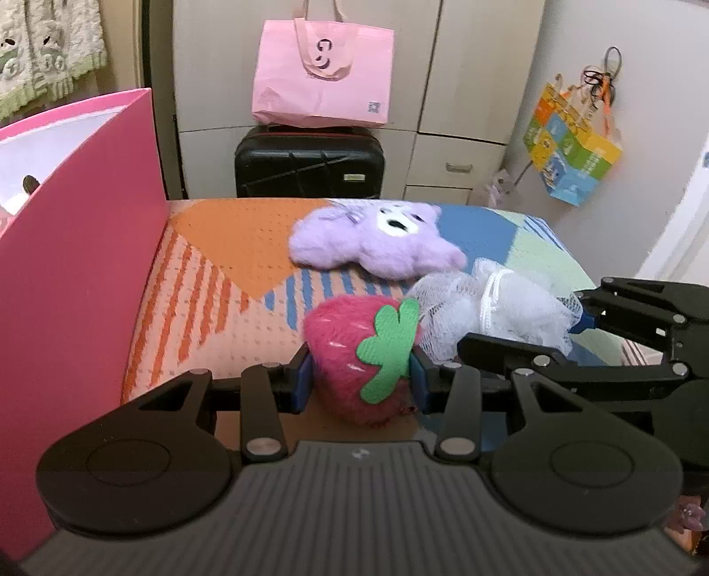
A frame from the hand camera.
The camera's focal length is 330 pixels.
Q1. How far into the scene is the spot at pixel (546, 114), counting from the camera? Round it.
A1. Maybe 68 centimetres.

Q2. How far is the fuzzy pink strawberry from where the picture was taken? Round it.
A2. 13 centimetres from the camera.

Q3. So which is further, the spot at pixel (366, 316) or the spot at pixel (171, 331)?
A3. My answer is the spot at pixel (171, 331).

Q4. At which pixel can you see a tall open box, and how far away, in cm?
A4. (84, 248), 11 centimetres

